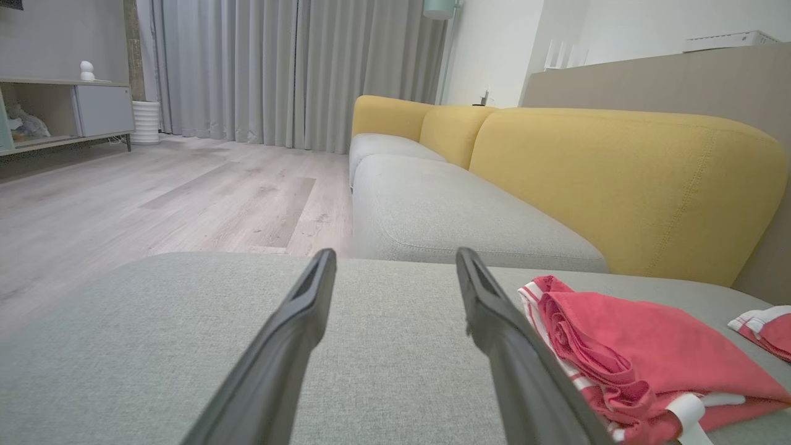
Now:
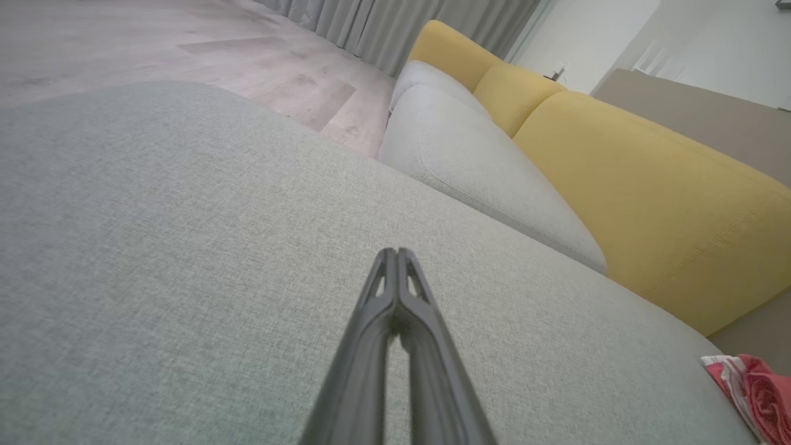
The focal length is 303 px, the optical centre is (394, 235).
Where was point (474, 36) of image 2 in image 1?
[401, 94]
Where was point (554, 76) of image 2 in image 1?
[482, 101]
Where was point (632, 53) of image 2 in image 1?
[539, 56]
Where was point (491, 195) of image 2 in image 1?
[463, 239]
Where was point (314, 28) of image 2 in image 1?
[261, 141]
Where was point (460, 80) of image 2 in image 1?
[404, 135]
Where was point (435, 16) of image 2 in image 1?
[361, 91]
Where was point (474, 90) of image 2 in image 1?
[420, 139]
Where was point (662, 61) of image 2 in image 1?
[567, 52]
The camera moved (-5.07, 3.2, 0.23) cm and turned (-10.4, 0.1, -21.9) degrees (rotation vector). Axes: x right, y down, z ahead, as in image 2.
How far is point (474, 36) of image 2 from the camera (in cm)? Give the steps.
In image 1: (401, 94)
Lens distortion: small
With the camera's turn undone = (401, 94) rotated by (10.4, -0.1, 21.9) degrees = (470, 36)
Shift in x = 470 - 474 = -4 px, too small to triangulate
Depth by eye ≈ 309.1 cm
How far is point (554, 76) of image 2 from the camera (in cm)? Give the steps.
In image 1: (482, 101)
Lens distortion: small
With the camera's turn undone = (482, 101) rotated by (10.4, -0.1, 21.9) degrees = (548, 79)
Shift in x = 548 - 554 = -6 px, too small to triangulate
Depth by eye ≈ 205.8 cm
